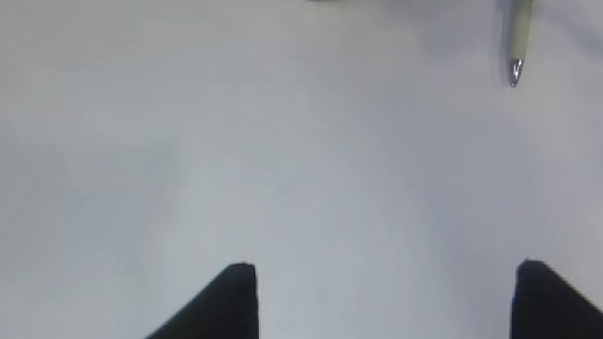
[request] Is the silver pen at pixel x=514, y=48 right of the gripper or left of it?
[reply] Right
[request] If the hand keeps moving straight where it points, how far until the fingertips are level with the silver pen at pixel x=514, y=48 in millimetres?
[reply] 257 millimeters
